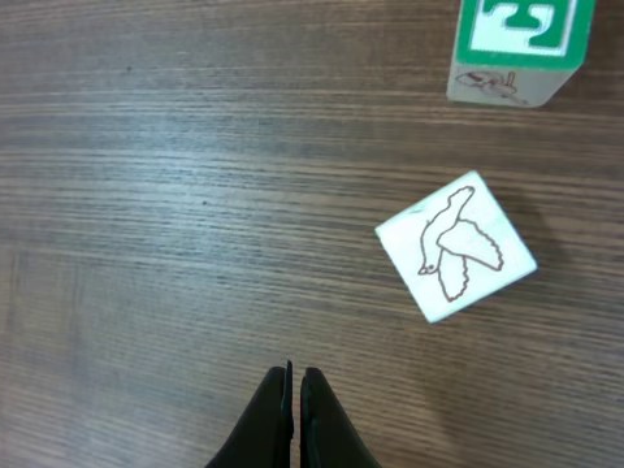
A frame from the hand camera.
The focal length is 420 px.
Q1. Which is farther from the spot the photo was taken from, point (437, 217) or point (215, 416)?
A1. Point (215, 416).

Q2. In three-dimensional space, how far apart are point (215, 416) and point (121, 245)?
A2. 7.9 cm.

Q3. Estimate depth: point (342, 133).
A3. 15.2 cm.

